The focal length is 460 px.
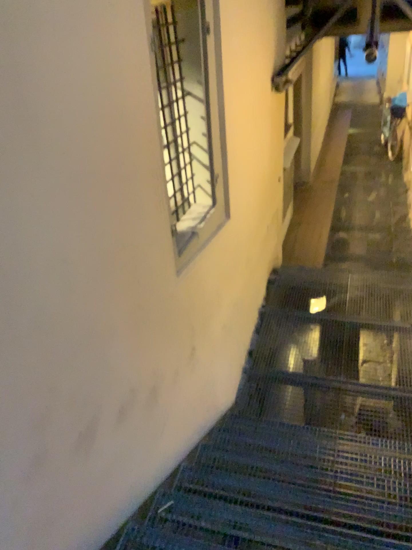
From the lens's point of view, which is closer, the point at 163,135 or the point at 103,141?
the point at 103,141

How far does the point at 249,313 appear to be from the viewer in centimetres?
463

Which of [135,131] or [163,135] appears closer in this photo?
[135,131]

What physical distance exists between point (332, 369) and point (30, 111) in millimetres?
3476

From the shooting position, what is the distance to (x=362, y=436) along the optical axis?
11.0ft

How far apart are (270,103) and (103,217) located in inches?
128

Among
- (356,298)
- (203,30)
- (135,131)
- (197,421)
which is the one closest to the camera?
(135,131)

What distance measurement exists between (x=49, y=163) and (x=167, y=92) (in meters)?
1.78

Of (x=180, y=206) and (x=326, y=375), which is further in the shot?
(x=326, y=375)

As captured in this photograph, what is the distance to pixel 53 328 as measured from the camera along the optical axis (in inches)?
62.2

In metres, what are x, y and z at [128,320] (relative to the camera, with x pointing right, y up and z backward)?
(-0.36, -0.24, -2.14)

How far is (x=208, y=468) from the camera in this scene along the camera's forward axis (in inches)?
106

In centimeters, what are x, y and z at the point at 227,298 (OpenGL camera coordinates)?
(19, -25, -392)

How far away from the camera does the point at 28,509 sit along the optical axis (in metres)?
1.51

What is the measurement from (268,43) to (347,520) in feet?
12.6

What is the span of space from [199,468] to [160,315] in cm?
94

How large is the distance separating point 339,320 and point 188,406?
2189mm

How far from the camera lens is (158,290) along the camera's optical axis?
2.50 m

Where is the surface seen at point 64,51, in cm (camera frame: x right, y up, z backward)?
(-46, 71, -149)

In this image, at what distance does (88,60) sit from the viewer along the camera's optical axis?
1622mm

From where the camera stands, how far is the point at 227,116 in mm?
3596

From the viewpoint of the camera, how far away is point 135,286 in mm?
2176

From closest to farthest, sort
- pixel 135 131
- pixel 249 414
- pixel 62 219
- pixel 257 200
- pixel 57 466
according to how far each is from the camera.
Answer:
pixel 62 219 → pixel 57 466 → pixel 135 131 → pixel 249 414 → pixel 257 200
